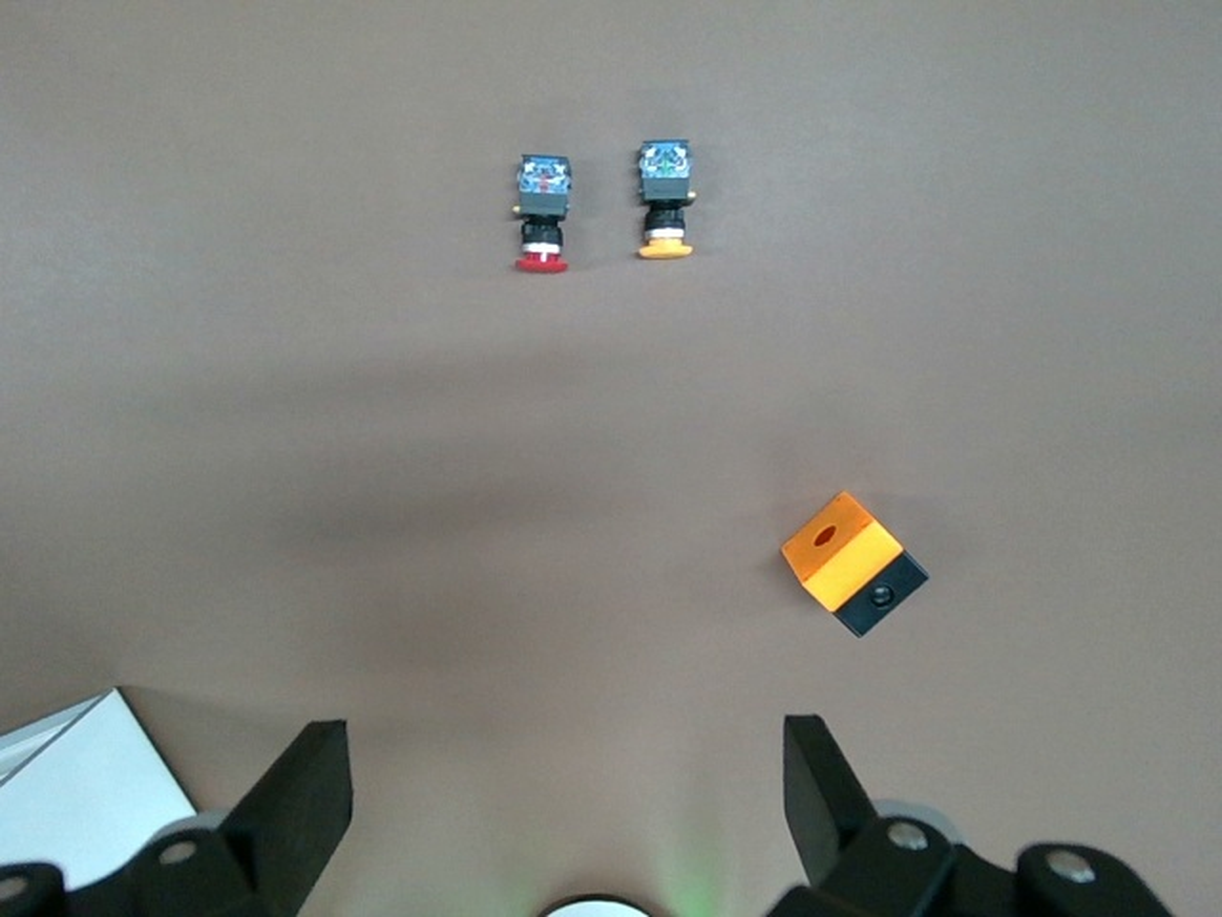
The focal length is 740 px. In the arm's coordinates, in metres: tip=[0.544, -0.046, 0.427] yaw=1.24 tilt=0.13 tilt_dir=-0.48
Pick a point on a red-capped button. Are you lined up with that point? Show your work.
Red-capped button: at (539, 213)
Spot straight below the gripper: (606, 403)
Gap right in the picture ~ -0.044 m
Gap up in the picture ~ 0.141 m
Picture right, in the arm's axes = (cos(yaw), sin(yaw)) = (cos(1.24), sin(1.24)) = (0.325, 0.946)
Picture up, in the arm's axes = (-sin(yaw), cos(yaw)) = (-0.946, 0.325)
Move = gap right * picture right + gap up * picture up = -0.044 * (0.325, 0.946) + 0.141 * (-0.946, 0.325) = (-0.148, 0.004) m
Goal = tip + move = (0.544, -0.046) + (-0.148, 0.004) = (0.396, -0.042) m
Distance to move = sqrt((-0.148)**2 + 0.004**2) = 0.148 m
Lined up (within 0.02 m)? 0.148 >= 0.02, so no
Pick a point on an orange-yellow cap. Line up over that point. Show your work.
Orange-yellow cap: at (663, 197)
Spot straight below the gripper: (606, 403)
Gap right in the picture ~ 0.044 m
Gap up in the picture ~ 0.150 m
Picture right, in the arm's axes = (cos(yaw), sin(yaw)) = (cos(1.24), sin(1.24)) = (0.325, 0.946)
Picture up, in the arm's axes = (-sin(yaw), cos(yaw)) = (-0.946, 0.325)
Move = gap right * picture right + gap up * picture up = 0.044 * (0.325, 0.946) + 0.150 * (-0.946, 0.325) = (-0.128, 0.090) m
Goal = tip + move = (0.544, -0.046) + (-0.128, 0.090) = (0.416, 0.044) m
Distance to move = sqrt((-0.128)**2 + 0.090**2) = 0.156 m
Lined up already (within 0.02 m)? 0.156 >= 0.02, so no
